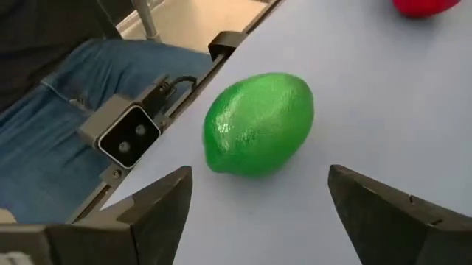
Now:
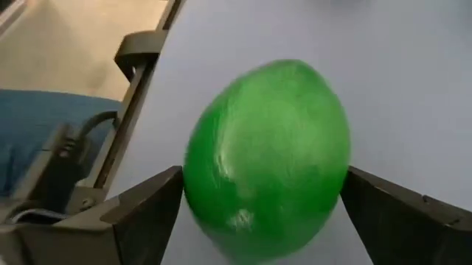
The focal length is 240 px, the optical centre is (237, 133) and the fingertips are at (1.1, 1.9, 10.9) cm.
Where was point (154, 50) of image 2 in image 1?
[234, 45]
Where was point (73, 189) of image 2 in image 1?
[158, 111]
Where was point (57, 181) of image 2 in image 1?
[153, 102]
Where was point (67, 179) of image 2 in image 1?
[158, 104]
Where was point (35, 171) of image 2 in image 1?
[146, 92]
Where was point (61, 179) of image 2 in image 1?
[155, 102]
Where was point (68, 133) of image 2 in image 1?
[166, 80]
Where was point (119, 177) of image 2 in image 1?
[183, 116]
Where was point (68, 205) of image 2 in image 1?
[153, 120]
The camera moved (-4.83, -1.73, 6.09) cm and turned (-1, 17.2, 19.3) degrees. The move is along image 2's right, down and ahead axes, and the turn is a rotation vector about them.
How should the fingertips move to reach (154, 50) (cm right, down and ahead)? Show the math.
Match in image 1: (234, 45)
Lens distortion: small
Corrected for the turn = (234, 45) rotated by (1, -17.2, -19.3) degrees = (128, 53)
Shift in x = 128 - 154 = -26 px
Pixels from centre = 128 - 237 = -109 px
Depth = (focal length * move right - pixels from centre * move ahead) / shift = (240 * (-4.83) - (-109) * 6.09) / (-26) = (-1159.2 - (-663.81)) / (-26) = -495.39 / (-26) = 19.1 cm
Right of the camera = (x - centre x) * depth / focal length = (154 - 237) * 19.1 / 240 = -6.6 cm
Down from the camera = (y - centre y) * depth / focal length = (50 - 133) * 19.1 / 240 = -6.6 cm
Offset = (right, down, depth) - fingertips = (-6.6, -6.6, 19.1) - (1.1, 1.9, 10.9) = (-7.7, -8.5, 8.2) cm
Is that point where the fingertips would close? no
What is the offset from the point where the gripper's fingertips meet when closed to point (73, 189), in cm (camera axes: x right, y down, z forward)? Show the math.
Match in image 1: (158, 111)
Lens distortion: small
Corrected for the turn = (158, 111) rotated by (1, -17.2, -19.3) degrees = (63, 148)
Shift in y = 148 - 189 = -41 px
Pixels from centre = 148 - 133 = 15 px
Depth = (focal length * move down - pixels from centre * move ahead) / shift = (240 * (-1.73) - 15 * 6.09) / (-41) = (-415.2 - 91.35) / (-41) = -506.55 / (-41) = 12.4 cm
Right of the camera = (x - centre x) * depth / focal length = (73 - 237) * 12.4 / 240 = -8.5 cm
Down from the camera = (y - centre y) * depth / focal length = (189 - 133) * 12.4 / 240 = 2.9 cm
Offset = (right, down, depth) - fingertips = (-8.5, 2.9, 12.4) - (1.1, 1.9, 10.9) = (-9.6, 1.0, 1.5) cm
Is that point where the fingertips would close? no
